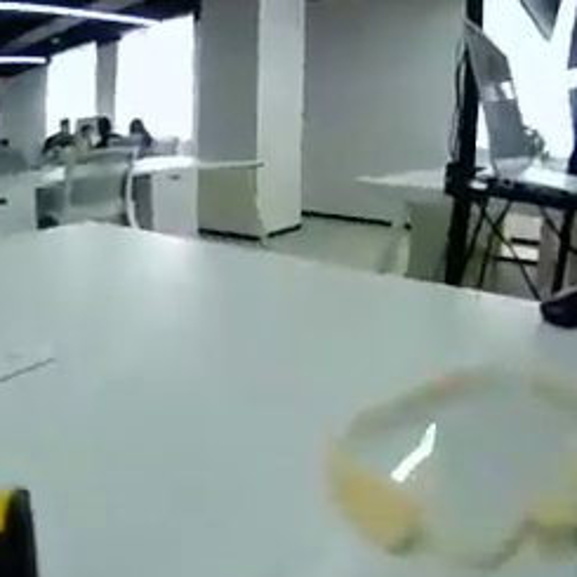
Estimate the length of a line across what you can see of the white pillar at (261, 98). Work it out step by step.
Actual size ≈ 104.5 cm
Opposite edges: (196, 98), (302, 98)
Size in pixels = 302 - 196 = 106 px
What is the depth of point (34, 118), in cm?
591.5
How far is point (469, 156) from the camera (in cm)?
82.8
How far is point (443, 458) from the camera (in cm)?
30.5
